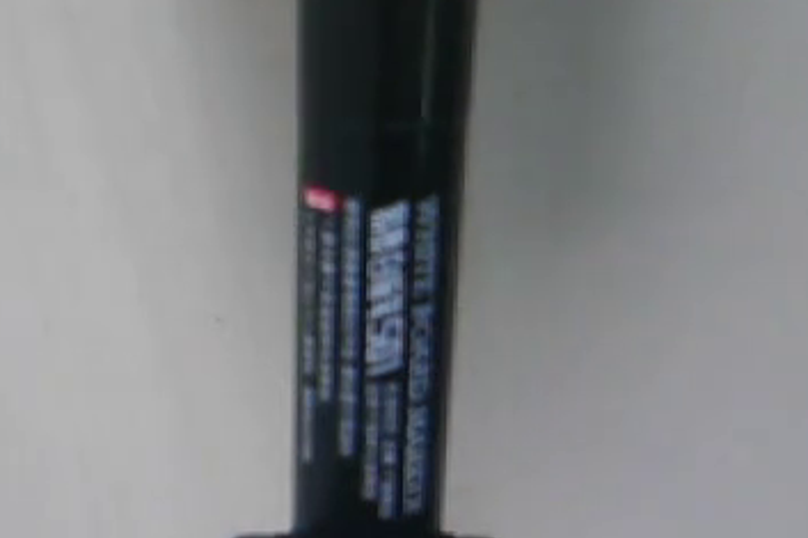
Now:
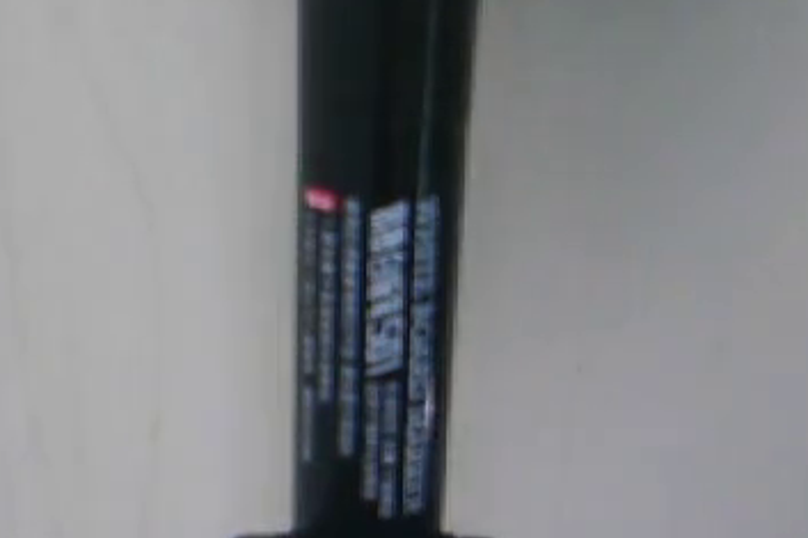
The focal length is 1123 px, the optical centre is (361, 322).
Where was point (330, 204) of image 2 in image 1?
moved
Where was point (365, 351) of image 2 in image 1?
moved
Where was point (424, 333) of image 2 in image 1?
moved
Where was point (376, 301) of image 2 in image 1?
moved
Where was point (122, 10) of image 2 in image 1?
out of view
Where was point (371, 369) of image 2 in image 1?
moved
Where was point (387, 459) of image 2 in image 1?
moved
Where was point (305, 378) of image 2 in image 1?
moved
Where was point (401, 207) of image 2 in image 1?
moved
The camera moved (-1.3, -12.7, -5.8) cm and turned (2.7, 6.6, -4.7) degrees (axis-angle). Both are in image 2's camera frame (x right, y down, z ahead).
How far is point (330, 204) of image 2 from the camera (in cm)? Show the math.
Match in image 1: it moved, so can't triangulate
Estimated depth ≈ 8.6 cm
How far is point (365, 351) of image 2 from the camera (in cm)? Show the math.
Match in image 1: it moved, so can't triangulate
Estimated depth ≈ 8.9 cm
